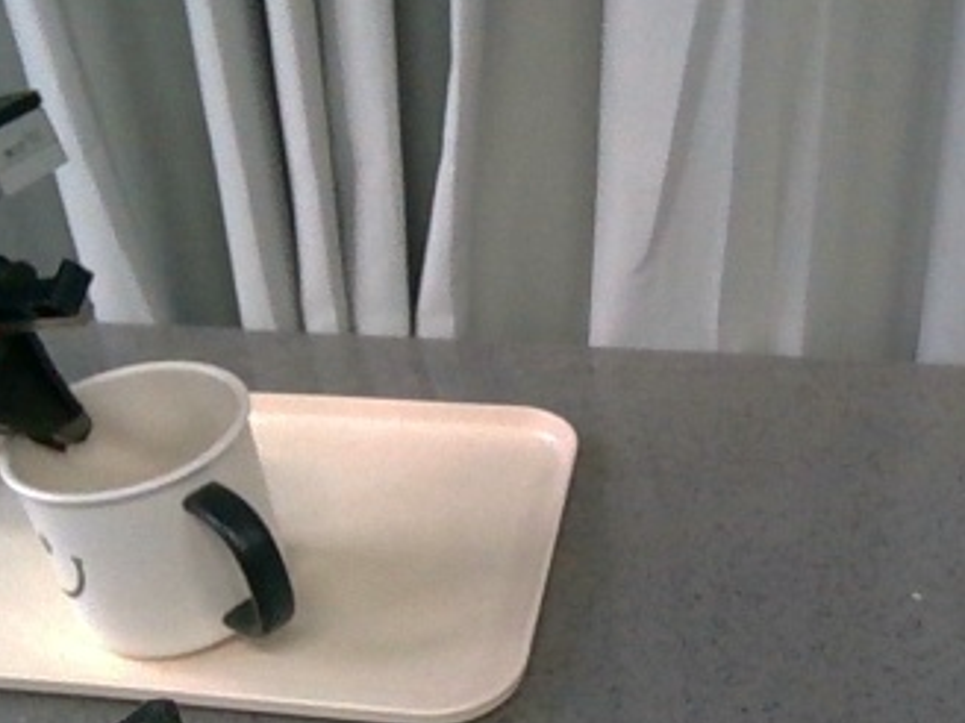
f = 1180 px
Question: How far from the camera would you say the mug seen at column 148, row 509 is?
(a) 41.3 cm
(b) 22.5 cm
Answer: a

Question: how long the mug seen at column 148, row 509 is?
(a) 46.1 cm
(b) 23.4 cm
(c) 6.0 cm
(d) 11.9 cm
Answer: d

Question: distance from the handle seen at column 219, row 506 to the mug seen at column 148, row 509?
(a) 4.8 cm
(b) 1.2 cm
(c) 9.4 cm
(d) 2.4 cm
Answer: d

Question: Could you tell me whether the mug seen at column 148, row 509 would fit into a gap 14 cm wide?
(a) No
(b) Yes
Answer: b

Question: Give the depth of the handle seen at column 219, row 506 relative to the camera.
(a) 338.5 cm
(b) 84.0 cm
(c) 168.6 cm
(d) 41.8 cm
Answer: d

